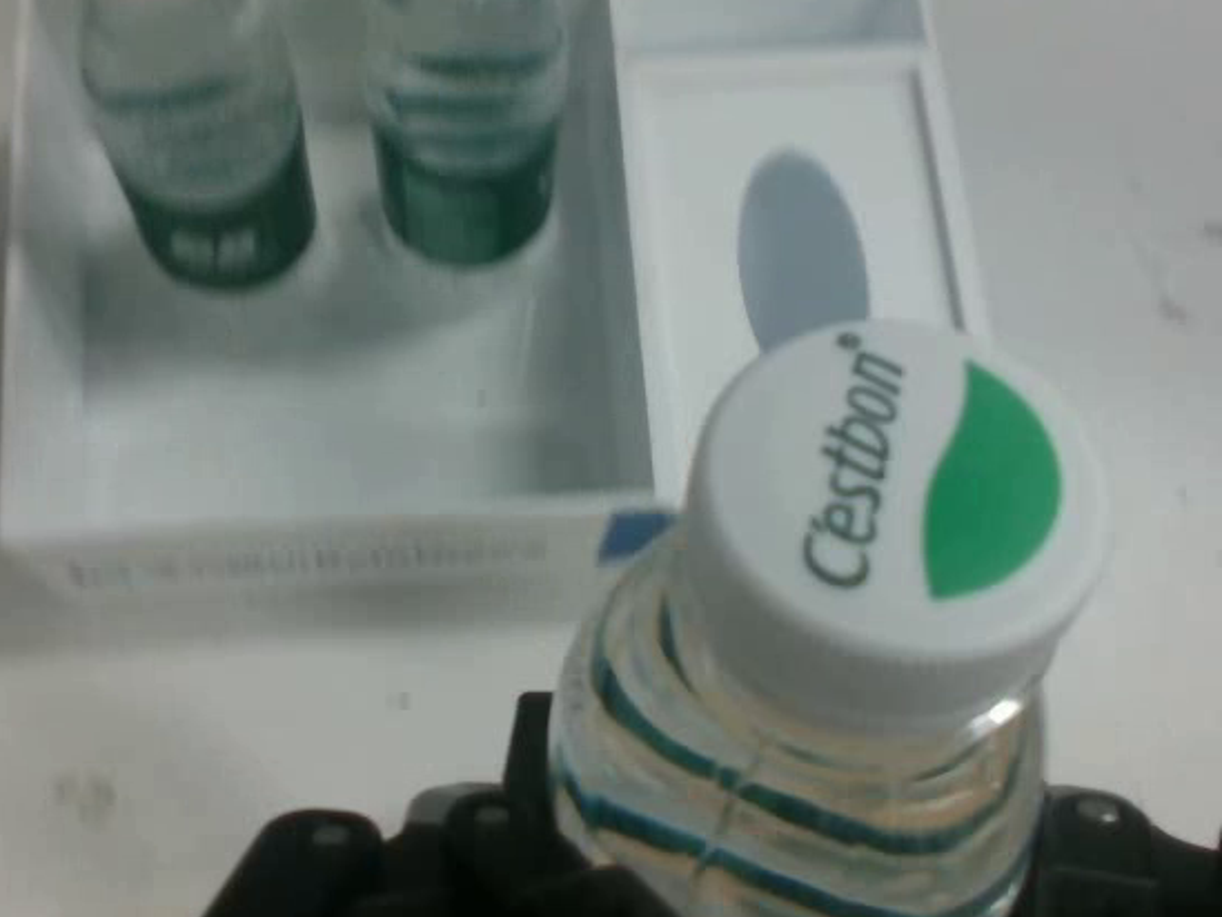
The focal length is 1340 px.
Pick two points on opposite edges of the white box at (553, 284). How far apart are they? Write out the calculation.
Real span ≈ 29.9 cm
Edge pixels: (7, 290), (975, 280)
Apparent span = √((975 − 7)² + (290 − 280)²) = 968 px
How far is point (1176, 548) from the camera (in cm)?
48.6
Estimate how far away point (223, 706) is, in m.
0.457
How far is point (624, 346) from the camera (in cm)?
45.7
